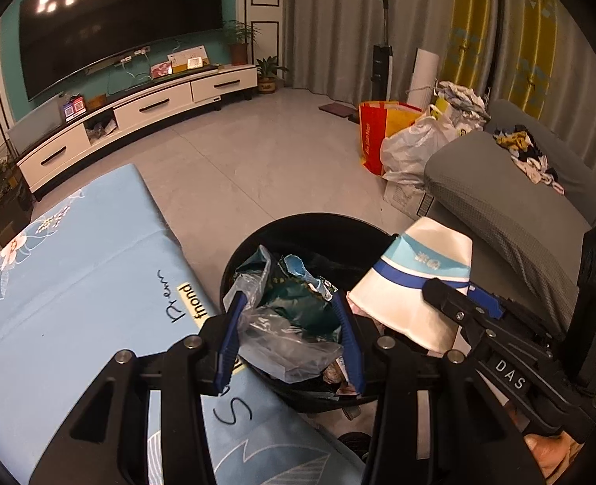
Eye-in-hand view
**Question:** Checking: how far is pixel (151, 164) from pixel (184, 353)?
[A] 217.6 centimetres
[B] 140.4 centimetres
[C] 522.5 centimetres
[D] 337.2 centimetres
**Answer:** [B]

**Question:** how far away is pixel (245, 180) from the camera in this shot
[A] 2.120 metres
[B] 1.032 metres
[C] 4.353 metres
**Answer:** [B]

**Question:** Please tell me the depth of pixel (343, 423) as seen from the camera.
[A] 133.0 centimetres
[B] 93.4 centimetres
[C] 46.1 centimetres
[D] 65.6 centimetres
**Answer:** [C]

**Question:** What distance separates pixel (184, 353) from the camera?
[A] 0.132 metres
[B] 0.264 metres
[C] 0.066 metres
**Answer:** [C]

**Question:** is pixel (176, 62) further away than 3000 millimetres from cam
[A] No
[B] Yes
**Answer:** [A]

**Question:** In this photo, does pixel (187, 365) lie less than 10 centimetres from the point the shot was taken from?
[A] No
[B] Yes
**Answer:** [B]

